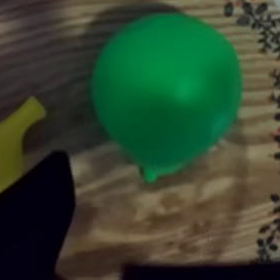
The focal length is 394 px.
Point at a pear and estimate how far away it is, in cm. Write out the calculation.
Position in the image: (167, 92)
Edges: (109, 134), (226, 39)
Apparent size = sqrt((226 - 109)^2 + (134 - 39)^2) = 151 px
Real size ≈ 7.1 cm
Depth = focal length * real size / apparent size = 394 * 7.1 / 151 = 18.5 cm
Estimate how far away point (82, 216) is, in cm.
22.3
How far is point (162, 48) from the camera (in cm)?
17.0
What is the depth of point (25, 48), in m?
0.19
